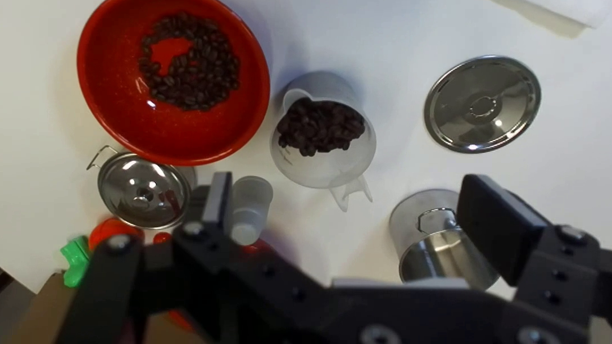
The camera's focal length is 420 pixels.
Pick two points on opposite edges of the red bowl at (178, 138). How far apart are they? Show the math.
Physical size ~ 15.7 cm
Edge pixels: (102, 3), (243, 144)
Apparent size = sqrt((243 - 102)**2 + (144 - 3)**2) = 199 px
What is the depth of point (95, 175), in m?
0.468
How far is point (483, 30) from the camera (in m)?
0.350
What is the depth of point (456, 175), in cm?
42.3
